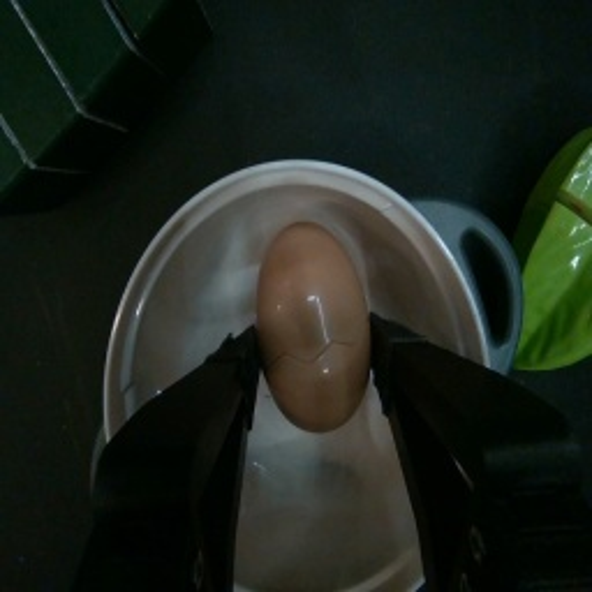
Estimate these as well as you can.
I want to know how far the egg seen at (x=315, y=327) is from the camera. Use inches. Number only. 4.5
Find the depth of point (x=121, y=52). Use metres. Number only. 0.109
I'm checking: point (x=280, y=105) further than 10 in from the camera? No
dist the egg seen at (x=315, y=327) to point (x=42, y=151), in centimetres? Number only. 9.6
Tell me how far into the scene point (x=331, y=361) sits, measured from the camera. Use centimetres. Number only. 11.4
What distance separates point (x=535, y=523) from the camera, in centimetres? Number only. 6.8
